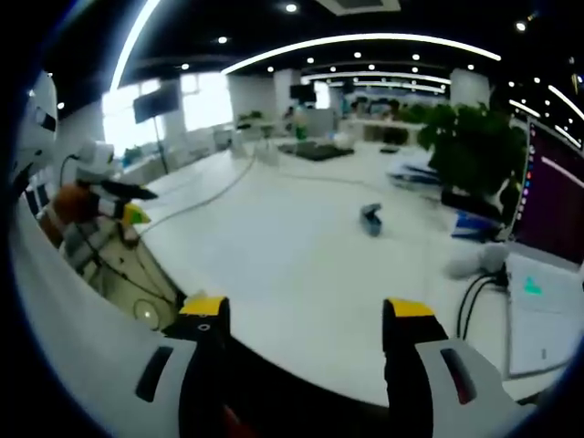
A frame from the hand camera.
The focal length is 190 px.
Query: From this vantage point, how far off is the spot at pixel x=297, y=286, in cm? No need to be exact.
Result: 25 cm
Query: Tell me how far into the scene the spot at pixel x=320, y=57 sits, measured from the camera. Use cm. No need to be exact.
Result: 422 cm
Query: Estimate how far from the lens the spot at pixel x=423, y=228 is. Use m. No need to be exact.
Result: 0.34 m
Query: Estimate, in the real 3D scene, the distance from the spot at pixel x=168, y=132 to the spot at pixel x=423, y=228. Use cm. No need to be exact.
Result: 471 cm
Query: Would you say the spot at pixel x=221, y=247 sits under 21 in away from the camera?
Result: Yes
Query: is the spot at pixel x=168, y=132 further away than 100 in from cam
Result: Yes
